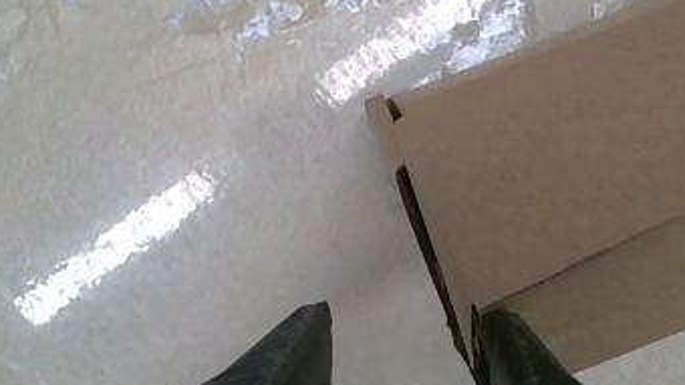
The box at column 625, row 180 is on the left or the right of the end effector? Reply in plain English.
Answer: Right, I think.
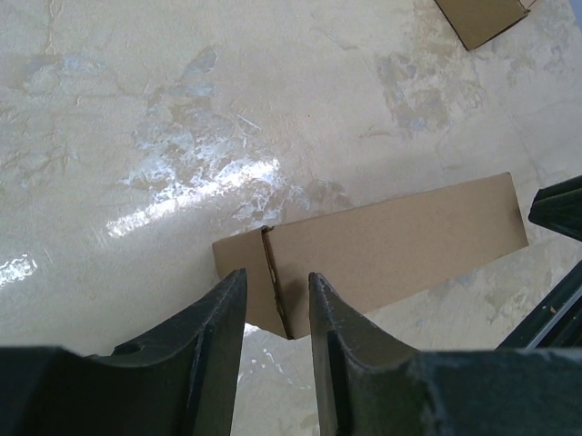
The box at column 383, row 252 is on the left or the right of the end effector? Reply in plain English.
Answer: Right, I think.
